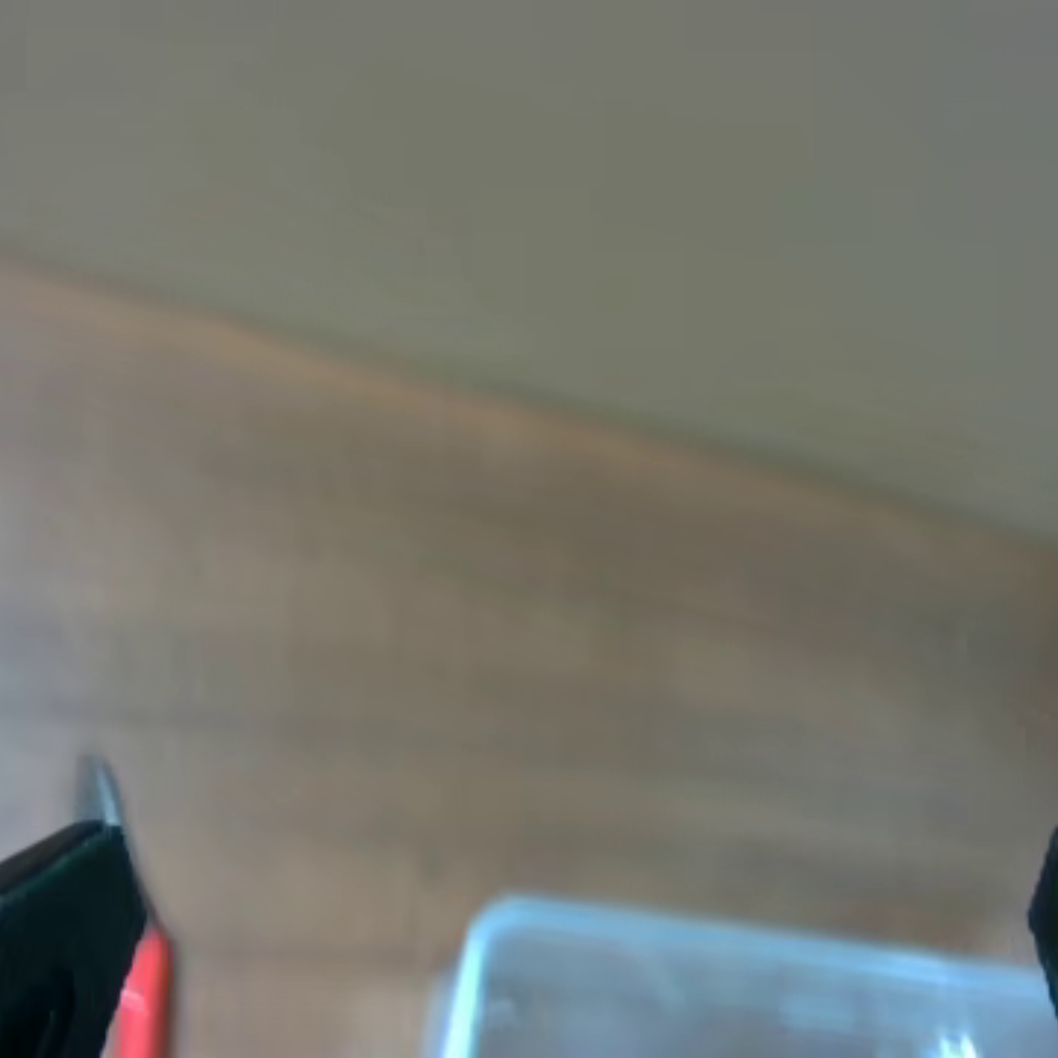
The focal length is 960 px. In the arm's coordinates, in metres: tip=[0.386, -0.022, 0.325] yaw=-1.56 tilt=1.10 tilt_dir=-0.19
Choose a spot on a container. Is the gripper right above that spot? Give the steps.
Container: at (586, 980)
Going straight down, the gripper lands: below the image
Offset right in the image ≈ 0.137 m
Offset up in the image ≈ 0.053 m
Image right, in the arm's axes = (cos(yaw), sin(yaw)) = (cos(-1.56), sin(-1.56)) = (0.011, -1.000)
Image up, in the arm's axes = (-sin(yaw), cos(yaw)) = (1.000, 0.011)
Move = offset right · image right + offset up · image up = 0.137 · (0.011, -1.000) + 0.053 · (1.000, 0.011) = (0.055, -0.136) m
New position = tip + move = (0.386, -0.022) + (0.055, -0.136) = (0.441, -0.158) m
Distance to move = √(0.055² + (-0.136)²) = 0.147 m
Lined up (within 0.02 m)? 0.147 ≥ 0.02, so no
